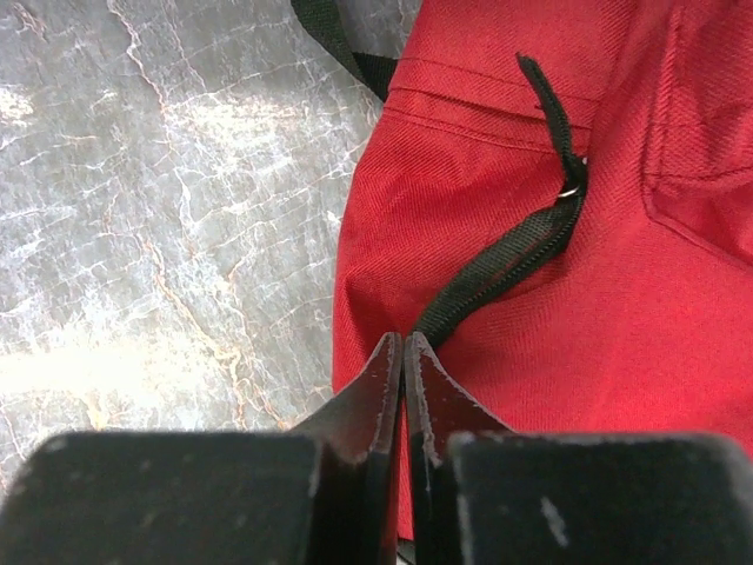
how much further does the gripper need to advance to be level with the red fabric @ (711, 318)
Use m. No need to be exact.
Something like 0.03 meters.
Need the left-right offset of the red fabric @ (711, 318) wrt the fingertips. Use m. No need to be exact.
Probably 0.11 meters to the right.
